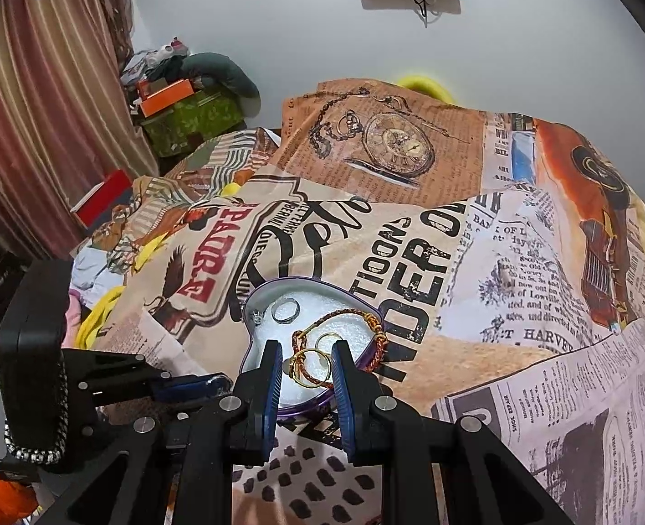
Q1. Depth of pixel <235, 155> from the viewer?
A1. Pixel <235, 155> sits about 90.0 centimetres away.

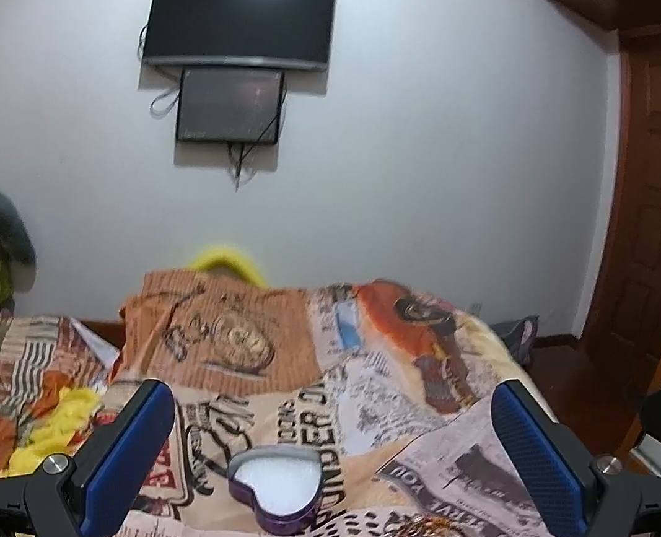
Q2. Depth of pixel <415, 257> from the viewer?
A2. Pixel <415, 257> sits about 171.6 centimetres away.

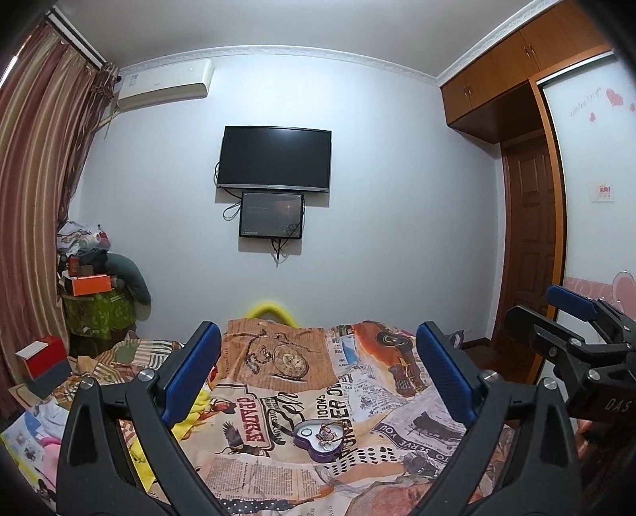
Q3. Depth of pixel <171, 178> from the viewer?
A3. Pixel <171, 178> sits about 145.1 centimetres away.

